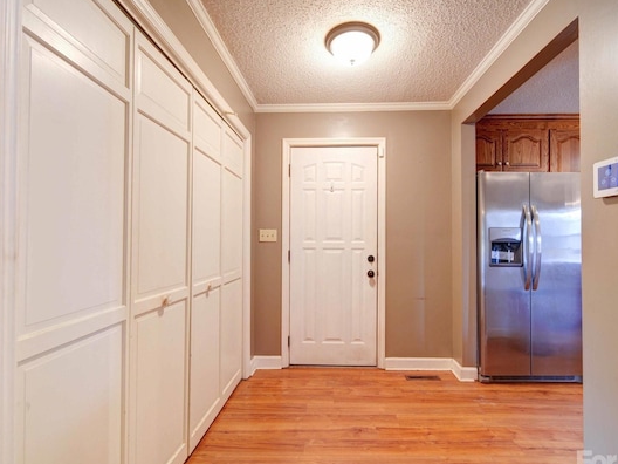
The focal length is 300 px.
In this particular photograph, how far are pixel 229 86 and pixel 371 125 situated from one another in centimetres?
130

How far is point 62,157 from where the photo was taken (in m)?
0.87

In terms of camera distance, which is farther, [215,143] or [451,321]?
[451,321]

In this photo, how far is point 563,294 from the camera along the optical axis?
2.30 meters

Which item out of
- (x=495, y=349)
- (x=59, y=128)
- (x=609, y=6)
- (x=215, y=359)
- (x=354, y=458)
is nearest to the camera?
(x=59, y=128)

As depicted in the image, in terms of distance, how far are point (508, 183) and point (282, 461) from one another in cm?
256

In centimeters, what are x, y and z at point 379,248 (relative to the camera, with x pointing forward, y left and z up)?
(273, -67, -16)

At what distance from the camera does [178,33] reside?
147 cm

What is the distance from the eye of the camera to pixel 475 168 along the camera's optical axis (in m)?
2.68

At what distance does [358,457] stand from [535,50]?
2.42 metres

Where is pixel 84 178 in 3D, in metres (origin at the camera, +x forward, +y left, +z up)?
(0.94, 0.68, 0.16)

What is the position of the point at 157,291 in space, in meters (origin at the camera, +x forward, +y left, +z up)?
(1.30, 0.65, -0.26)

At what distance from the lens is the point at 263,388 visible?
2384 mm

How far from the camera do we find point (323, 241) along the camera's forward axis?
9.22 feet

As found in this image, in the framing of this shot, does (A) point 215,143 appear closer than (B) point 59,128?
No

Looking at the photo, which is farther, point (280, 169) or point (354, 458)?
point (280, 169)

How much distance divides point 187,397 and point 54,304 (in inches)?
38.3

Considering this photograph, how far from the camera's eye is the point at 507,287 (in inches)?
93.1

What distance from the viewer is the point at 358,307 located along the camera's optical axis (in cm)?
276

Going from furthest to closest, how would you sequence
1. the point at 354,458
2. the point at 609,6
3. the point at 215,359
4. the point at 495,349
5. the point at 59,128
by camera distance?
the point at 495,349 > the point at 215,359 > the point at 354,458 > the point at 609,6 > the point at 59,128

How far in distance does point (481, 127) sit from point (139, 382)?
11.3 feet

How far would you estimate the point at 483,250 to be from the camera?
241 centimetres

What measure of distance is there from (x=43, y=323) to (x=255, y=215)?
6.74ft
